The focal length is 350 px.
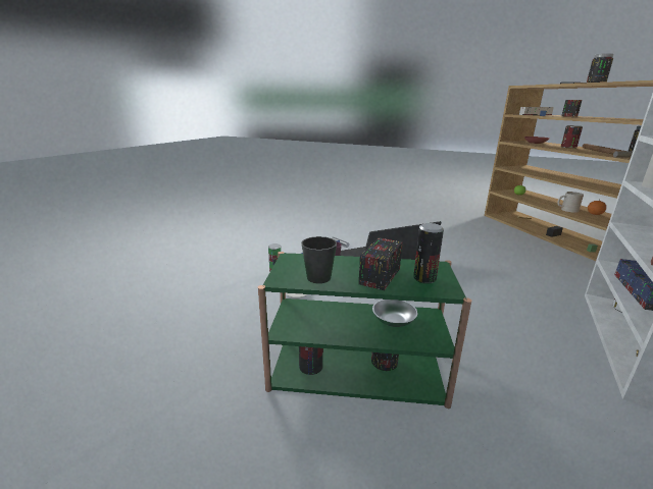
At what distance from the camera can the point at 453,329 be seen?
1.159 meters

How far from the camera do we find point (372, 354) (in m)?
0.969

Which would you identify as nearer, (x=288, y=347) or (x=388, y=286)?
(x=388, y=286)

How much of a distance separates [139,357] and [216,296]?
362mm

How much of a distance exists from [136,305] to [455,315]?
114.9cm

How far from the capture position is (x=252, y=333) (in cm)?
112.8

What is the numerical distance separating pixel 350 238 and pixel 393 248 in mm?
1087

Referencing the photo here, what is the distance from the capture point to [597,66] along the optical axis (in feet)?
5.248

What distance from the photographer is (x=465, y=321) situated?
76.2cm

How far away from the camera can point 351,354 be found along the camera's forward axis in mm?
1025

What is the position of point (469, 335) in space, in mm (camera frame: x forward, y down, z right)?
(1129, 294, 462)

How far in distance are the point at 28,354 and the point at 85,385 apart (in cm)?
27.2

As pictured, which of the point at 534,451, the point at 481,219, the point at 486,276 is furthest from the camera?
the point at 481,219

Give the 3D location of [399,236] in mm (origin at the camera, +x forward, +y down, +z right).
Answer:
(1468, -32, 306)

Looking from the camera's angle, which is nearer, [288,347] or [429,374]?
[429,374]

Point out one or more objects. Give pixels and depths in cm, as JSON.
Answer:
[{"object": "can", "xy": [428, 253], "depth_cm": 78.2}, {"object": "bowl", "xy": [395, 312], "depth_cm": 95.8}, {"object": "cup", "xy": [318, 258], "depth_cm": 77.6}, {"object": "box", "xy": [380, 263], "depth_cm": 76.4}]

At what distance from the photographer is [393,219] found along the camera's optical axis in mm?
2223

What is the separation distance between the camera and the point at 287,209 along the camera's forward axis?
240.5cm
